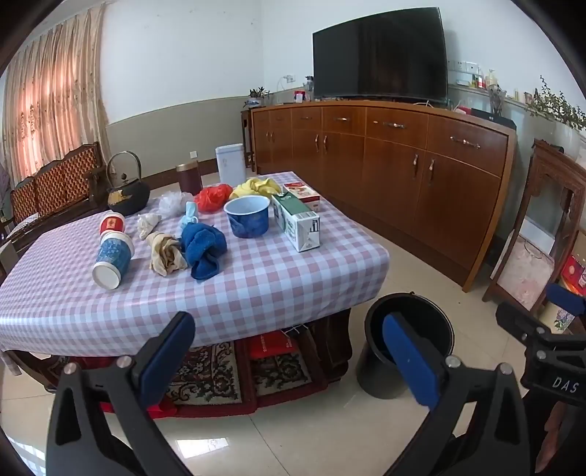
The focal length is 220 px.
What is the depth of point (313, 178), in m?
1.61
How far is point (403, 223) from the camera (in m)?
1.06
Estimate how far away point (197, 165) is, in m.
0.59
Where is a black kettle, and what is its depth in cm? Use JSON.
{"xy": [127, 199], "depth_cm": 50.2}
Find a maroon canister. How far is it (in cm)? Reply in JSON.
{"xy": [188, 172], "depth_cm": 57.1}
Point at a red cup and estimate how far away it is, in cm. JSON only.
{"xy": [112, 222], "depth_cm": 37.9}
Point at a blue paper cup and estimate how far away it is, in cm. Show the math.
Pixel: (249, 223)
Edge pixels: (227, 216), (268, 216)
Size in the image = 268 − 227 = 41 px
Real size ≈ 6.8 cm
Distance from the camera = focal length × real size / size in the image = 220 × 6.8 / 41 = 36.5 cm
